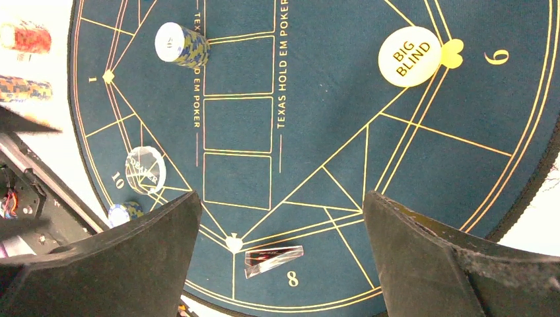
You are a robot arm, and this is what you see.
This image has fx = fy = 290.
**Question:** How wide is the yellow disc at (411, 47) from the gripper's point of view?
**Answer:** Close to 5.0 centimeters.

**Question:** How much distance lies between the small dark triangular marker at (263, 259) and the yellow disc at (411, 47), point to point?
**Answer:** Roughly 24.1 centimeters in a straight line.

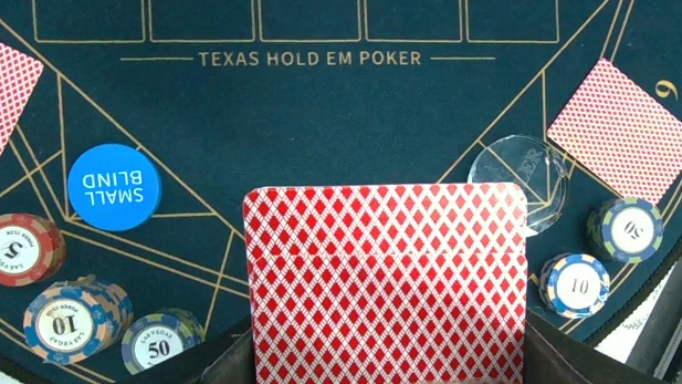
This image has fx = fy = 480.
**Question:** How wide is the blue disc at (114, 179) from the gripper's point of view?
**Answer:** Close to 5.1 centimeters.

